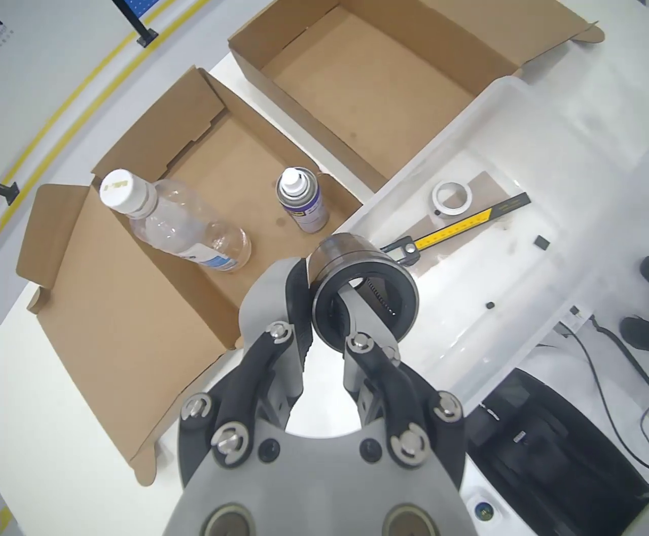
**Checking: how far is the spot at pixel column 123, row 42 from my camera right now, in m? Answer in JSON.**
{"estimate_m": 1.495}

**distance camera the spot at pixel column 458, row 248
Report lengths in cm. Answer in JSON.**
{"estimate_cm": 30.6}

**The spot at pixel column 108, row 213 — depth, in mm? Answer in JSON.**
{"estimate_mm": 307}

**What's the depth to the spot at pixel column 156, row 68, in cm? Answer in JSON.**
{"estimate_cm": 144.9}

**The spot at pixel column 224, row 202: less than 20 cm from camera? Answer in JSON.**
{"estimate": false}

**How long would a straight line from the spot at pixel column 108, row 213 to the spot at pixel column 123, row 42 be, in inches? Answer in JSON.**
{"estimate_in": 87.8}

